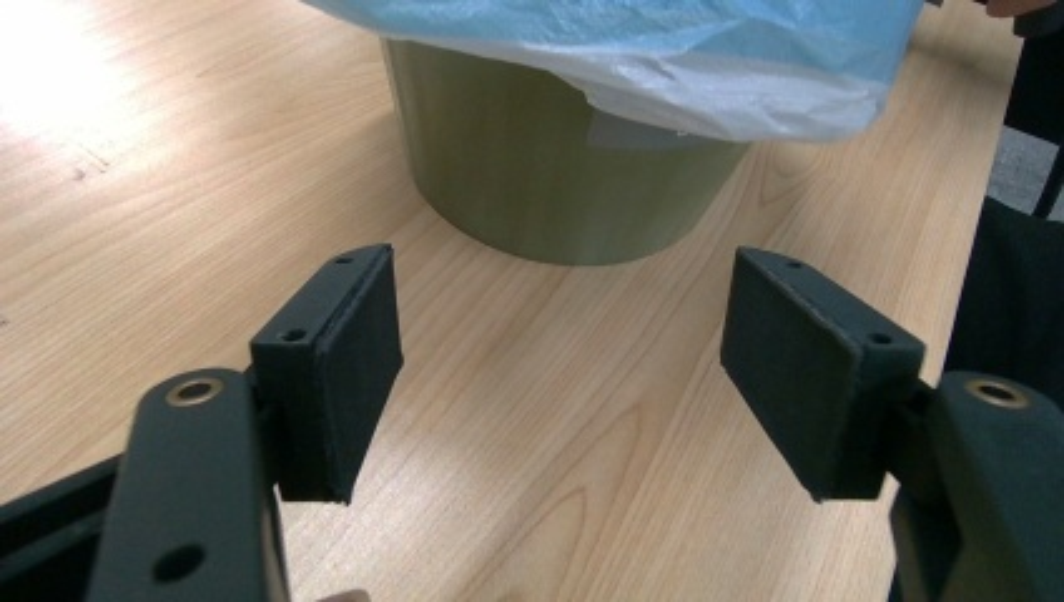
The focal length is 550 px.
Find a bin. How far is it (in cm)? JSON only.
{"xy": [565, 164], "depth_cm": 18.5}
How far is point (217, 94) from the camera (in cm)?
28.8
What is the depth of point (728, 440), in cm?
20.2
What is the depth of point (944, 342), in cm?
23.8
